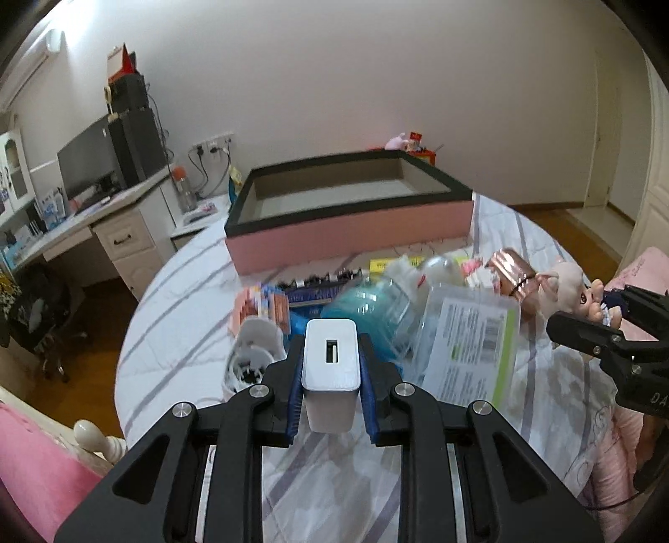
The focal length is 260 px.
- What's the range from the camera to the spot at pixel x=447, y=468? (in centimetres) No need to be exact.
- 4 centimetres
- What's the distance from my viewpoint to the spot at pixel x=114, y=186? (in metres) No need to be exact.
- 0.99 metres
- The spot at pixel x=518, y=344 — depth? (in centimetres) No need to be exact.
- 15 centimetres
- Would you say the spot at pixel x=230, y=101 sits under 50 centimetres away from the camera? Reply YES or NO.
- NO
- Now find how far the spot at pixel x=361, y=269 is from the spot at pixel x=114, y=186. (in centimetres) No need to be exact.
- 150 centimetres
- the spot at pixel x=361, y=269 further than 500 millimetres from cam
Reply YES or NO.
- NO
